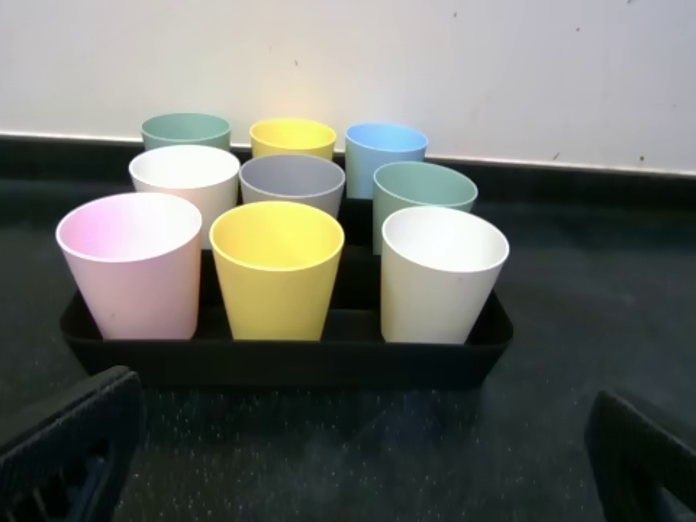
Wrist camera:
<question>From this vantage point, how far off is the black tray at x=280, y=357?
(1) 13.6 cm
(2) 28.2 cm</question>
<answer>(2) 28.2 cm</answer>
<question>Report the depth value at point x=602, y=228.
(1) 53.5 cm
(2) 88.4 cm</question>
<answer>(1) 53.5 cm</answer>
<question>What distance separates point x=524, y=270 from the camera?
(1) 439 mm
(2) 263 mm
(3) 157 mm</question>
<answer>(1) 439 mm</answer>
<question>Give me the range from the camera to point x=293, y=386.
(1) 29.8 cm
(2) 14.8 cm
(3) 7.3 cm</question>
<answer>(1) 29.8 cm</answer>
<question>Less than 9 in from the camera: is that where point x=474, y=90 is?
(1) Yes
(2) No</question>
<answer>(2) No</answer>
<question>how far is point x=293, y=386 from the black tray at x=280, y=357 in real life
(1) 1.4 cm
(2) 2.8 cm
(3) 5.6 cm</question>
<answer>(2) 2.8 cm</answer>
